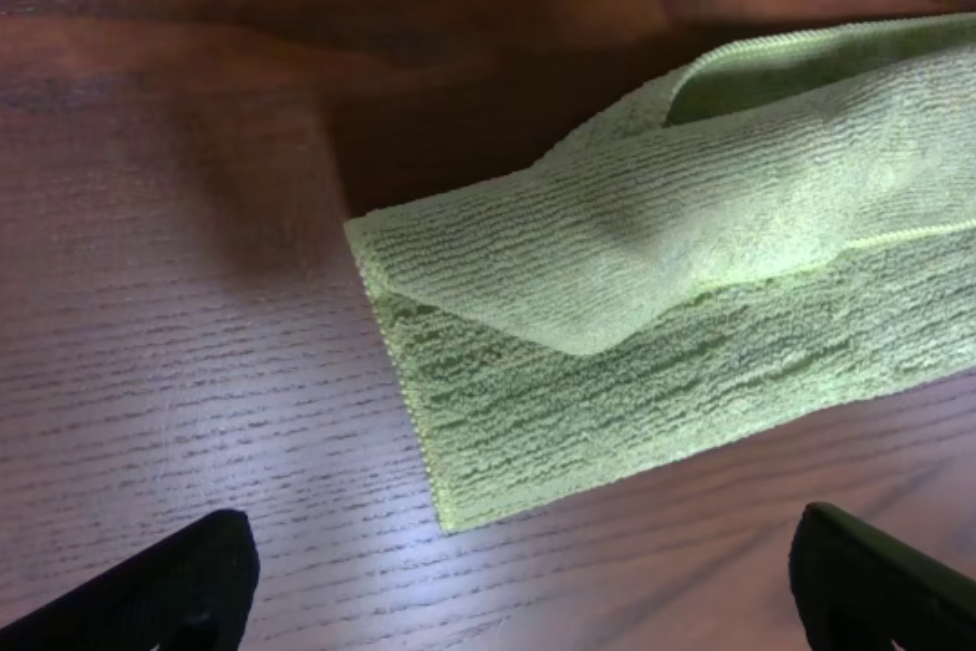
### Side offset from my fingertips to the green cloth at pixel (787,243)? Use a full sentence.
With respect to the gripper tips, the lateral displacement of the green cloth is 82 mm right.

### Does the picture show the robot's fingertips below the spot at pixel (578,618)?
No.

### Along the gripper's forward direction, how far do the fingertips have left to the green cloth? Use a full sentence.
Along where the gripper points, the separation between its tips and the green cloth is 97 mm.

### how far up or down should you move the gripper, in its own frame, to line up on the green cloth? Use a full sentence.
Seen from the wrist camera, the green cloth sits off the gripper axis vertically, at 18 mm up.

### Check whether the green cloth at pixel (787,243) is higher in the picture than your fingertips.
Yes.

